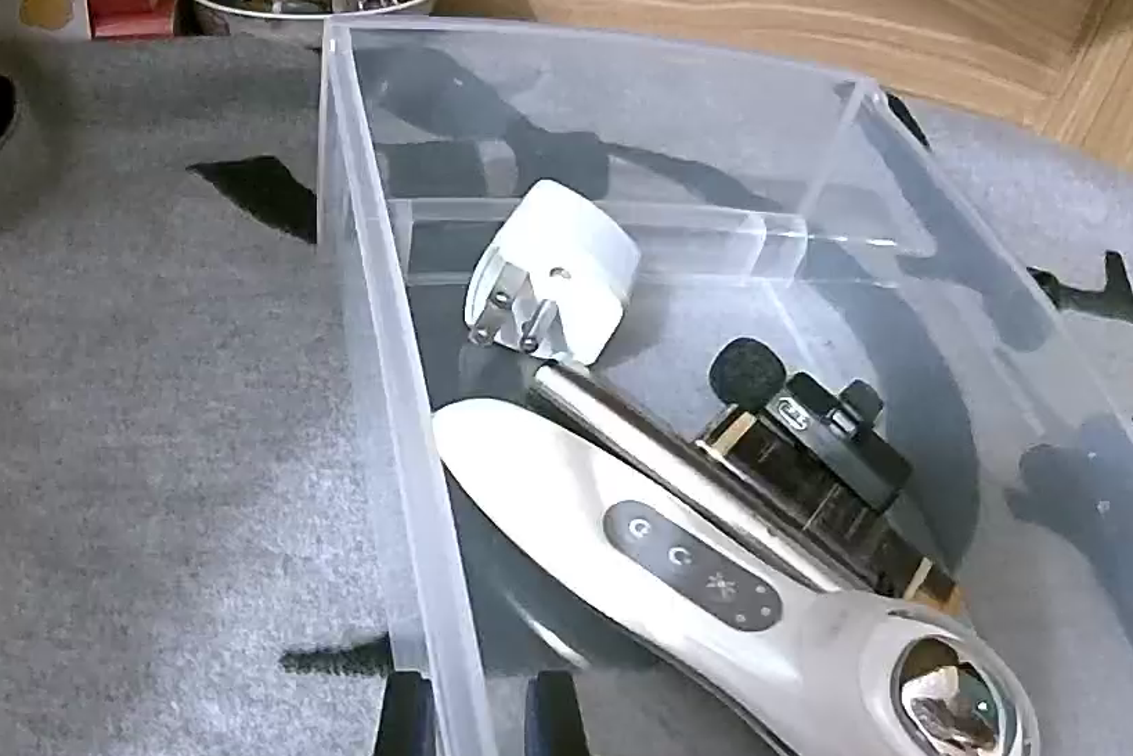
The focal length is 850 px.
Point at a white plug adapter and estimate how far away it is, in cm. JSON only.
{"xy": [562, 270], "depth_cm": 20.1}
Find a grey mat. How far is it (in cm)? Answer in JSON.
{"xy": [98, 533], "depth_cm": 17.6}
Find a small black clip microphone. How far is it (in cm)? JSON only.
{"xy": [816, 450], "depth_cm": 20.1}
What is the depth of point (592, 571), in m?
0.168
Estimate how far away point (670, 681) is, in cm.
17.6
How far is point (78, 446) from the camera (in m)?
0.189
